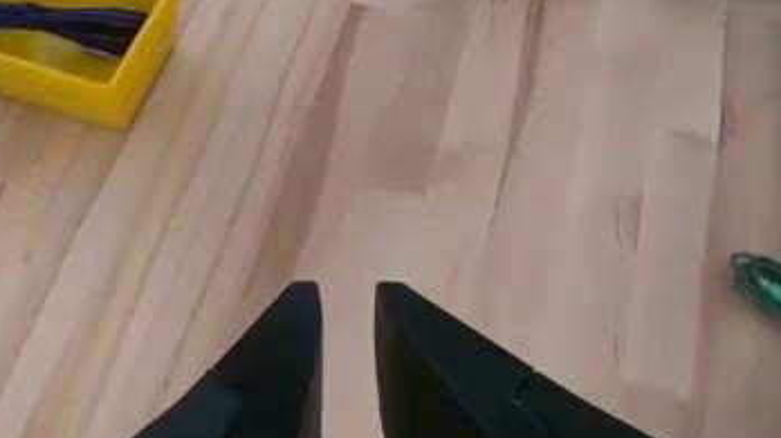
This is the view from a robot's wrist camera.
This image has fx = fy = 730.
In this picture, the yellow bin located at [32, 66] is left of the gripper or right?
left

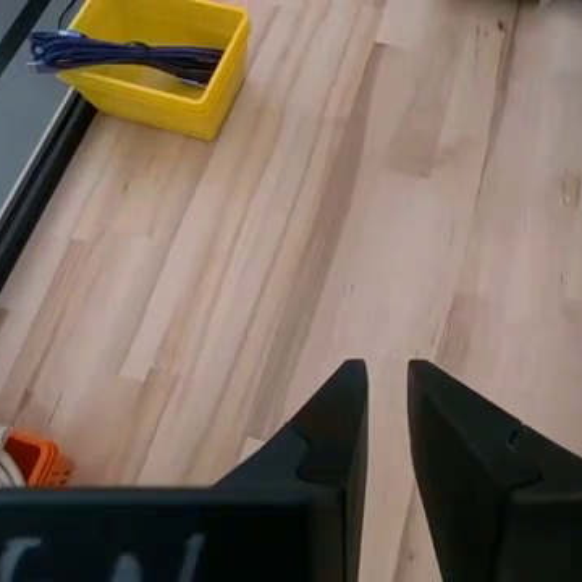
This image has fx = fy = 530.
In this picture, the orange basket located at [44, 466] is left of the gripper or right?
left

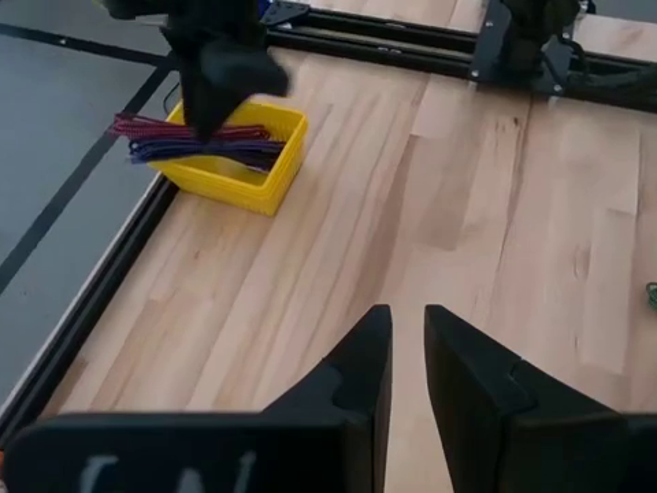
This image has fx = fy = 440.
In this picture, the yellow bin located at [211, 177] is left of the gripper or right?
left

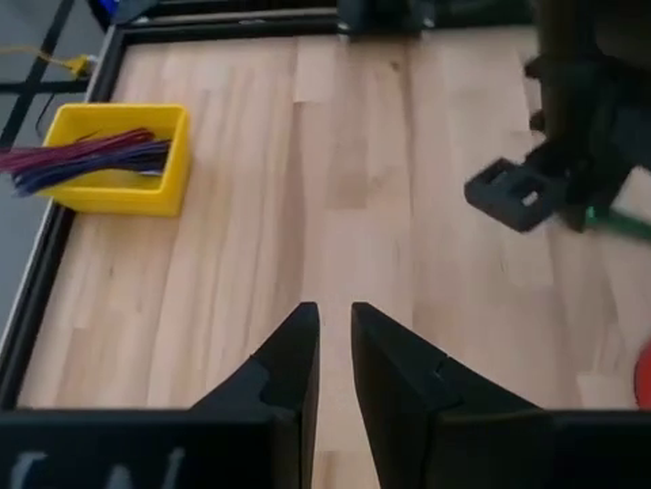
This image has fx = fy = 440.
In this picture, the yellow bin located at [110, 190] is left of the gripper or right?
left

